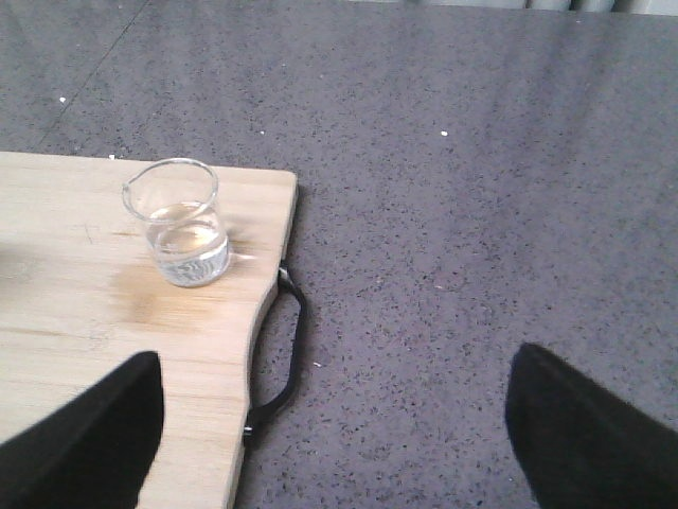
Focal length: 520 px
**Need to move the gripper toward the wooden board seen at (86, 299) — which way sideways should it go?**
left

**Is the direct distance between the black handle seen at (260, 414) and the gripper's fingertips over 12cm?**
yep

